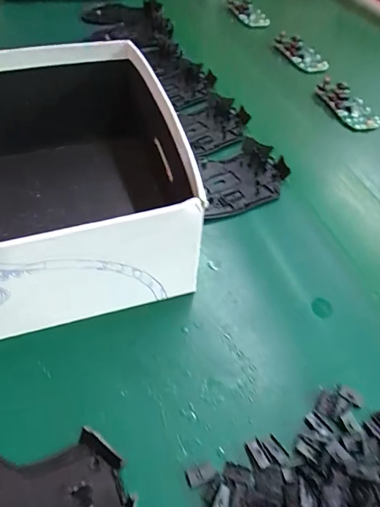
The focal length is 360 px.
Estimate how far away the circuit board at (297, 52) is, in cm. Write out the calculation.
Opposite edges: (278, 34), (322, 72)
Real span ≈ 8.2 cm
Span in the image = sqrt((322 - 278)^2 + (72 - 34)^2) = 58 px
Depth = focal length * real span / span in the image = 360 * 8.2 / 58 = 50.9 cm
